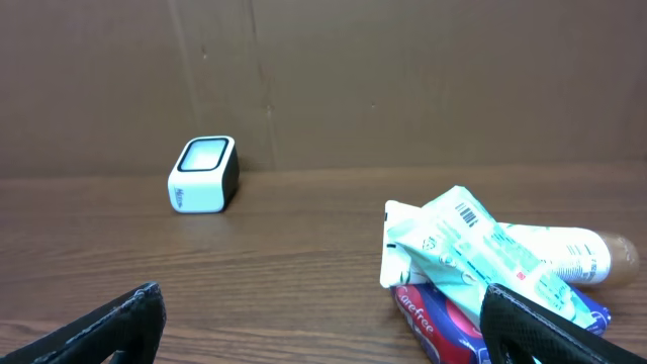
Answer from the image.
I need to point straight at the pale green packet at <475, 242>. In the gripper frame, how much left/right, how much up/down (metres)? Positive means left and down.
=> [-0.116, 0.074]
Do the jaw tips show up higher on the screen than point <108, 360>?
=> yes
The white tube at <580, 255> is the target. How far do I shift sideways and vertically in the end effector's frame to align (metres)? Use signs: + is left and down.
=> [-0.216, 0.097]
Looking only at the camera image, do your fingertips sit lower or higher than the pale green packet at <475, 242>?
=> lower
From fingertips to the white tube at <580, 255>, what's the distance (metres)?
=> 0.280
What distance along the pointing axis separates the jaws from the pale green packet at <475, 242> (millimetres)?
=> 134
